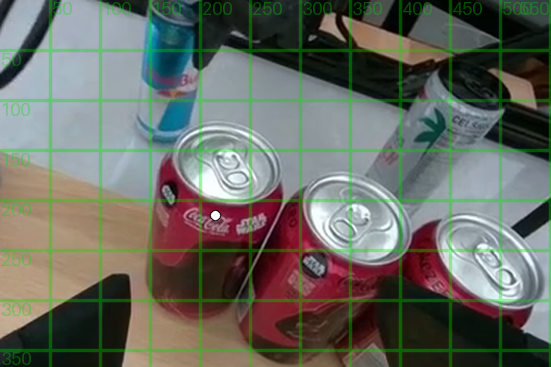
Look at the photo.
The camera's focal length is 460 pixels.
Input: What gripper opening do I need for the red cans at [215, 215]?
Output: 57mm
